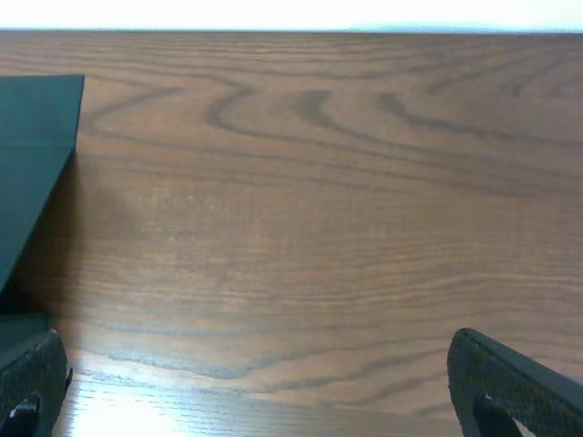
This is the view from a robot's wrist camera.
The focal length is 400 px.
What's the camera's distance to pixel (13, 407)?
Roughly 7.1 centimeters.
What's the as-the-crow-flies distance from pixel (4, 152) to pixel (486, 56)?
Roughly 48.6 centimeters.
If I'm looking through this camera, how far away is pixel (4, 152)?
Roughly 37.2 centimeters.
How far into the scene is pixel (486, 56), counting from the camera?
Roughly 39.3 centimeters.
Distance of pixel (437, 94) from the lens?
Roughly 38.7 centimeters.
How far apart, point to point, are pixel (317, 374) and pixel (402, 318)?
Roughly 8.8 centimeters.
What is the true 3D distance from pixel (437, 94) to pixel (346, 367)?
Roughly 26.5 centimeters.
